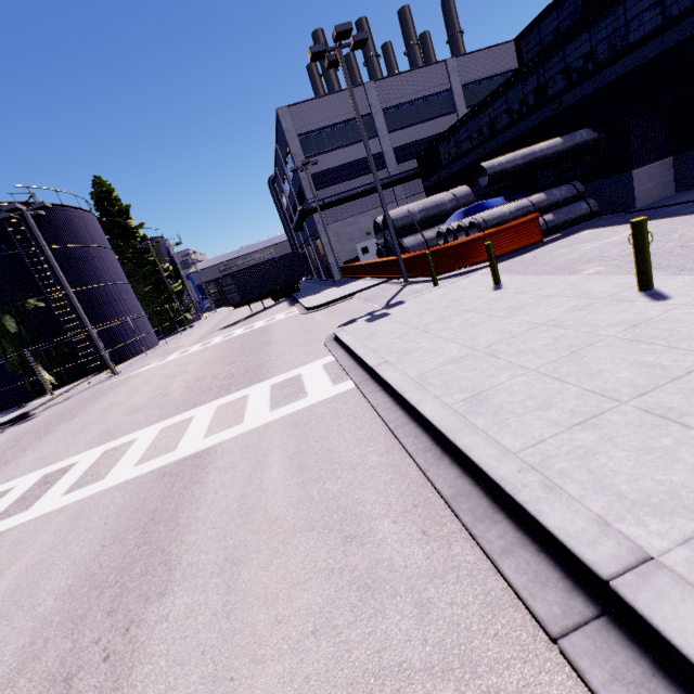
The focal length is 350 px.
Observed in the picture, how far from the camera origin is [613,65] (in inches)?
526

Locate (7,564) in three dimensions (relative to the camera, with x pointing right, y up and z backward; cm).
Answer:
(-485, -310, -495)

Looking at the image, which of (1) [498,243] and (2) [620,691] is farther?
(1) [498,243]

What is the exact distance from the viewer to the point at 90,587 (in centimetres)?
390

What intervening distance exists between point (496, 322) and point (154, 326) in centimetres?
4072

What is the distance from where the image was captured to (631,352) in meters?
4.21

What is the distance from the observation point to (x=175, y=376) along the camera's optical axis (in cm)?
1457

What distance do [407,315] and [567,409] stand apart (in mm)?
6540

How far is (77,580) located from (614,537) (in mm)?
5444

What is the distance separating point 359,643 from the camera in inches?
95.0

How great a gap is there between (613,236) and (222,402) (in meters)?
13.0

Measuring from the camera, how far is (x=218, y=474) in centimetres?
537

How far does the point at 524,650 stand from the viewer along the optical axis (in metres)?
2.07

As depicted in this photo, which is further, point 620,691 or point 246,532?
point 246,532

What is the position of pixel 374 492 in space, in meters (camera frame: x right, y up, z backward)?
(0.30, -1.60, -3.80)

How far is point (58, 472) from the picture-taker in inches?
316

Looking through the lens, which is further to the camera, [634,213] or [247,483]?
[634,213]

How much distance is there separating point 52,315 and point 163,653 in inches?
1103

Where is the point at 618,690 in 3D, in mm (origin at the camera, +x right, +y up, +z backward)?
(1362, -1720, -1739)

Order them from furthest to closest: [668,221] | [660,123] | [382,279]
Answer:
[382,279] → [660,123] → [668,221]

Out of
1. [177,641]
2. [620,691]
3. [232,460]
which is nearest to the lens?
[620,691]

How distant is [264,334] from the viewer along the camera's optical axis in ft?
57.1

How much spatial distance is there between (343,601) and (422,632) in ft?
2.22
